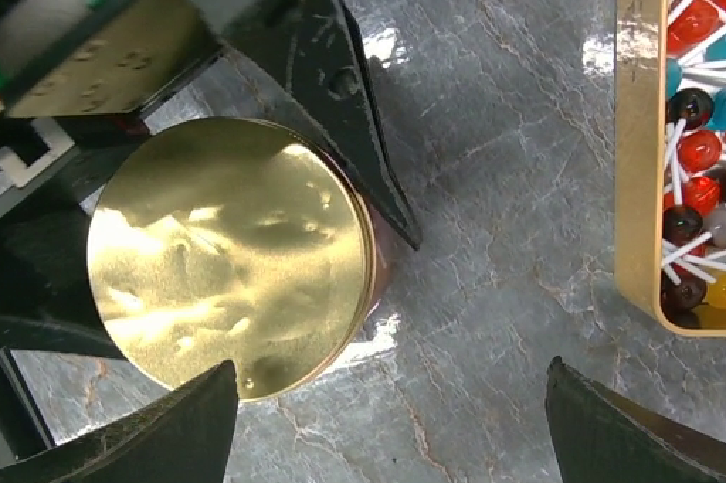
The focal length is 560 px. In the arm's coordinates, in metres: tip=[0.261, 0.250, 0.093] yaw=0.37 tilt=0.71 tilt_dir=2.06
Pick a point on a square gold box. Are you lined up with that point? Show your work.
Square gold box: pixel (638, 145)
Spot straight below the gripper: (413, 320)
Offset right in the picture ≈ 0.075 m
Offset up in the picture ≈ 0.066 m
Picture right, in the arm's axes = (cos(yaw), sin(yaw)) = (cos(0.37), sin(0.37)) = (0.932, 0.362)
Picture up, in the arm's axes = (-sin(yaw), cos(yaw)) = (-0.362, 0.932)
Move = offset right × picture right + offset up × picture up = 0.075 × (0.932, 0.362) + 0.066 × (-0.362, 0.932) = (0.046, 0.089) m
New position = tip + move = (0.261, 0.250) + (0.046, 0.089) = (0.307, 0.339) m
Length of the move = √(0.046² + 0.089²) = 0.100 m
Lined up (within 0.02 m)? 0.100 ≥ 0.02, so no
